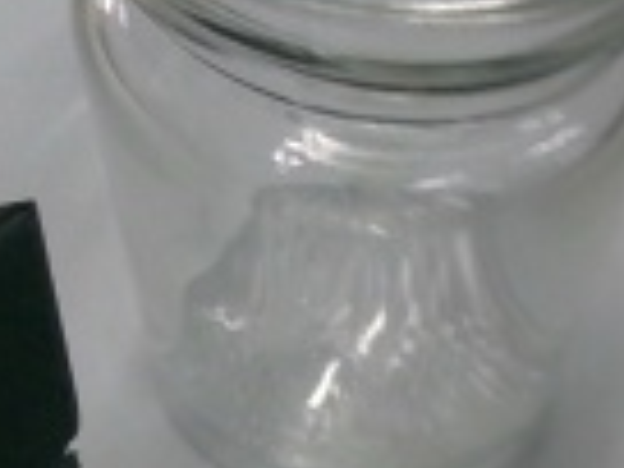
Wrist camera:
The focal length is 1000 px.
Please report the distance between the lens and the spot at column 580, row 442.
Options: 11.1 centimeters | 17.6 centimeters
17.6 centimeters
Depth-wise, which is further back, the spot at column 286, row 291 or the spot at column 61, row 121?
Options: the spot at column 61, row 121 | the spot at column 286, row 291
the spot at column 61, row 121
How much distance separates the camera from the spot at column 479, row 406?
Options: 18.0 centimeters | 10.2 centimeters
18.0 centimeters
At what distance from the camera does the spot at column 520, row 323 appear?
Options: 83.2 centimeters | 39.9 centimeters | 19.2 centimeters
19.2 centimeters
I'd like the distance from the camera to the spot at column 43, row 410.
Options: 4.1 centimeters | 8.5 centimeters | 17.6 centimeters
8.5 centimeters
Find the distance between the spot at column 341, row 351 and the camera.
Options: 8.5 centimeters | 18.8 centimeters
18.8 centimeters
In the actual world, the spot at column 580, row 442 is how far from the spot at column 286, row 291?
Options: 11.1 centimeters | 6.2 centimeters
6.2 centimeters
